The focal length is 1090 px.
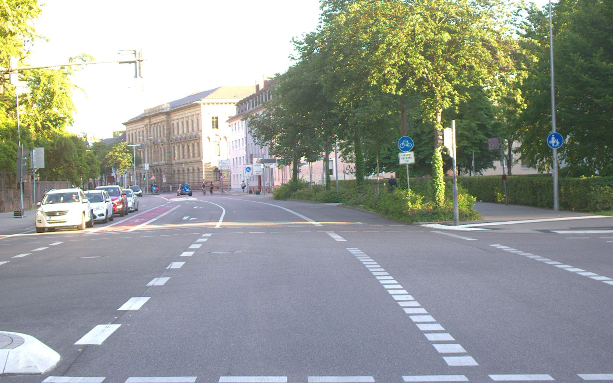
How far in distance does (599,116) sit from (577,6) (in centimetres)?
843

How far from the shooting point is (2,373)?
28.5 ft

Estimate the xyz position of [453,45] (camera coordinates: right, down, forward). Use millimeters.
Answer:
(4876, -4615, 35696)

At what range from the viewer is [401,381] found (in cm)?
837

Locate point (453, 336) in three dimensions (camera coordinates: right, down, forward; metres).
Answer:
(1.46, 1.45, 10.75)

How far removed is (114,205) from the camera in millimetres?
48849

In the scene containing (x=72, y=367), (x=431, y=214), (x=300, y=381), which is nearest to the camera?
(x=300, y=381)

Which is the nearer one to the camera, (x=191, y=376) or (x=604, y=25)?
(x=191, y=376)

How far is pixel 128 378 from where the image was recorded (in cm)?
857

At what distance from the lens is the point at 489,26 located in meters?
35.6

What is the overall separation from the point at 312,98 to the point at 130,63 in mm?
25041

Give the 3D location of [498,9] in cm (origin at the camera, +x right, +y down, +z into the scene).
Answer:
(628, -574, 3543)

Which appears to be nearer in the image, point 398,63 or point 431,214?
point 398,63

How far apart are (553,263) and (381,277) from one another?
3.85m

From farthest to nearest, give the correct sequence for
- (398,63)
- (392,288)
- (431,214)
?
(431,214), (398,63), (392,288)

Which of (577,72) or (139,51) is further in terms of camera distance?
(577,72)

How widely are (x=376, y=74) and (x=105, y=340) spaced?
29.0m

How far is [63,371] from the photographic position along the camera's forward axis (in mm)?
8831

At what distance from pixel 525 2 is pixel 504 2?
3.41 ft

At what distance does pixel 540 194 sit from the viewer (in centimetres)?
4566

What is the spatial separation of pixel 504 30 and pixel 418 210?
715 cm

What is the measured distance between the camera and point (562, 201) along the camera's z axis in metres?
43.1

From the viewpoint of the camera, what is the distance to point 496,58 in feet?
120
